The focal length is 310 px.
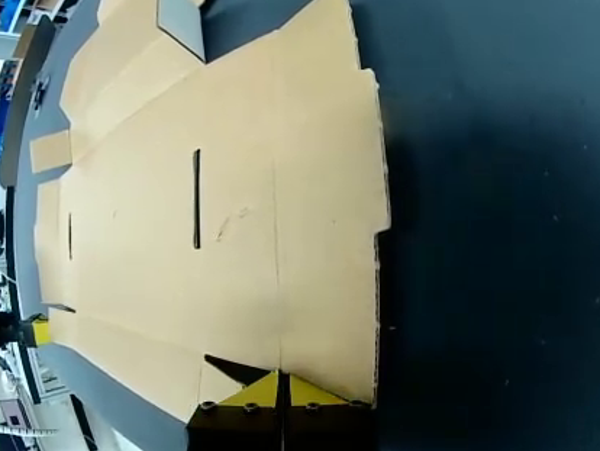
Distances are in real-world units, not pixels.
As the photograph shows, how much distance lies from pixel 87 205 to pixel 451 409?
0.852 ft

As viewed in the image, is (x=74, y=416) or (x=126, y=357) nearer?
(x=126, y=357)

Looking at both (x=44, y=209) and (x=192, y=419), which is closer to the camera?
(x=192, y=419)

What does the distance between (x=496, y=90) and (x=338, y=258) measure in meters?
0.072

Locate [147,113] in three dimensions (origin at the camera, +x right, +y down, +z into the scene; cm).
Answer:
(-8.8, -6.9, 15.6)

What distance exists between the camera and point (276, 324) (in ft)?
0.337

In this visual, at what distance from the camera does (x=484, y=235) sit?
0.072 metres

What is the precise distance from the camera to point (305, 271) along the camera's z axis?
0.097 m

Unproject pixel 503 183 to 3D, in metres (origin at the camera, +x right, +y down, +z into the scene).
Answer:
(0.056, -0.013, 0.070)

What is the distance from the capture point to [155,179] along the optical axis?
14.6 centimetres

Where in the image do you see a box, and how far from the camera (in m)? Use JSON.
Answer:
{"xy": [210, 195], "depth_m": 0.123}

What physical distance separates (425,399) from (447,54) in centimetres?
10.7

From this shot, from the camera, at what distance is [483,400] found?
6.7 cm

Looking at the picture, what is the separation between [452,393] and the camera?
7.3cm

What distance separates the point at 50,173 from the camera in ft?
0.942

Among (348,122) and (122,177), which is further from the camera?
(122,177)

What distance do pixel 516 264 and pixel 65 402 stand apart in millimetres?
3781

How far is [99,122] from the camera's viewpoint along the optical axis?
0.195 m
